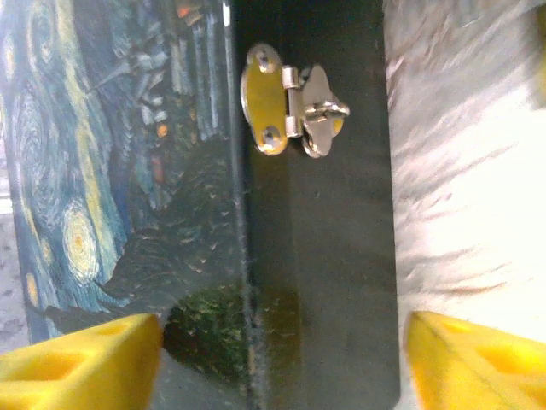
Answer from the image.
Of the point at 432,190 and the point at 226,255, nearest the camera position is the point at 226,255.
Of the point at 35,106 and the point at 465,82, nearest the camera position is the point at 465,82.
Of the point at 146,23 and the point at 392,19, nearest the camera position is the point at 146,23.
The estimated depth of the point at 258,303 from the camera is 3 inches.
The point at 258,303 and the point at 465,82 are 4 inches apart.
